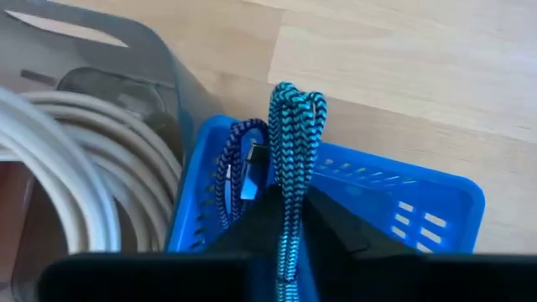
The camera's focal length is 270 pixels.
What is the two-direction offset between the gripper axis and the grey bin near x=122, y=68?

Left 0.108 meters, up 0.043 meters.

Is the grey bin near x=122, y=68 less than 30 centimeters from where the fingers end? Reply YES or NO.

YES.

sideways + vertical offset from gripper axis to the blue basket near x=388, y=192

Right 0.059 meters, down 0.022 meters.

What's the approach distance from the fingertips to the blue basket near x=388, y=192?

~0.041 meters.

